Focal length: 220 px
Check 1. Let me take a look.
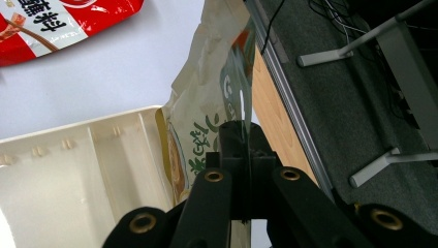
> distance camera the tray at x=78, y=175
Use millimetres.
241 mm
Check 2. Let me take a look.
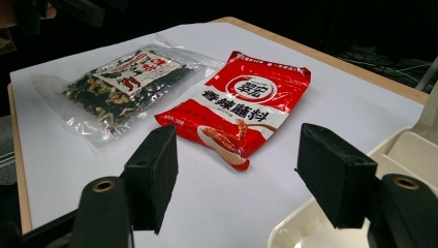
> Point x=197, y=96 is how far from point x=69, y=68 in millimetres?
300 mm
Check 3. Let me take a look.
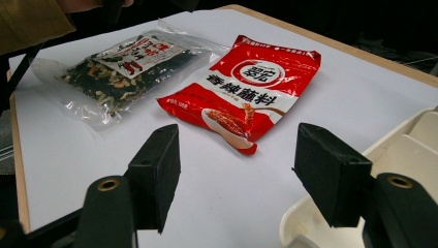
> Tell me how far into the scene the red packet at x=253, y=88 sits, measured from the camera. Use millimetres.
324 mm
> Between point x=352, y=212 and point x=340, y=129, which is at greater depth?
point x=340, y=129
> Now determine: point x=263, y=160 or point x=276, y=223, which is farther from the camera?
point x=263, y=160
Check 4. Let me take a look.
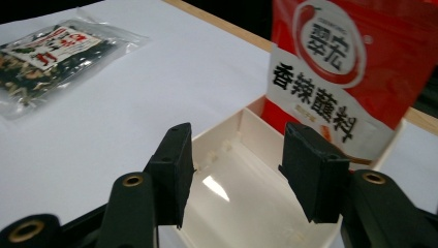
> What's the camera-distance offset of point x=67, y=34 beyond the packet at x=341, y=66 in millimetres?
255 mm
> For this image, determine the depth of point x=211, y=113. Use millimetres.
335 mm
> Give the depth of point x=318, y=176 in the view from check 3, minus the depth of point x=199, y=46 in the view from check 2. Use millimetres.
-429 mm
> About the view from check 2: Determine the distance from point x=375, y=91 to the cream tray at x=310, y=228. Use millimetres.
284 mm
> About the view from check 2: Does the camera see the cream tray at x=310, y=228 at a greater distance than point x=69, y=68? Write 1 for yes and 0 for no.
0
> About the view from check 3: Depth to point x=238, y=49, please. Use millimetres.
391 mm
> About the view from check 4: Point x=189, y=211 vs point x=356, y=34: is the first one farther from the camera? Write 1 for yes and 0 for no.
1
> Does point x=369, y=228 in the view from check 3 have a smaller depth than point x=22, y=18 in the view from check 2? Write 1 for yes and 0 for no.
1
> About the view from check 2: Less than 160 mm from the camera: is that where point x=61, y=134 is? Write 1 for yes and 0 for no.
0
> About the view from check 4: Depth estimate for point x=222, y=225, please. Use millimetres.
227 mm
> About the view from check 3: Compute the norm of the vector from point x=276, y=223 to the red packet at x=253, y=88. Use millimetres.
189 mm
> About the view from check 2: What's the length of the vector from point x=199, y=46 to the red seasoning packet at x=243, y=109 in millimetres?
253 mm
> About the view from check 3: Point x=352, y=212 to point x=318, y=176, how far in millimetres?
16 mm
